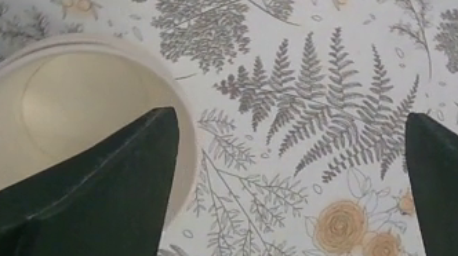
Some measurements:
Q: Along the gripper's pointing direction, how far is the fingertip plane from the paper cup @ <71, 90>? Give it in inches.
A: Still 4 in.
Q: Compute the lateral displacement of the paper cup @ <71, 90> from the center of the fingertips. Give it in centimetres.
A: 12 cm to the left, roughly.
